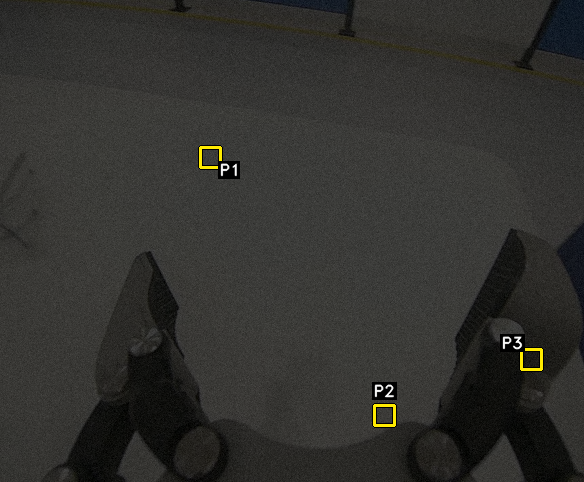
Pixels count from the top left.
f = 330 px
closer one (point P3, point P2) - Point P3
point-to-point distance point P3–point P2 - 173 mm
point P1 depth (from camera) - 421 mm
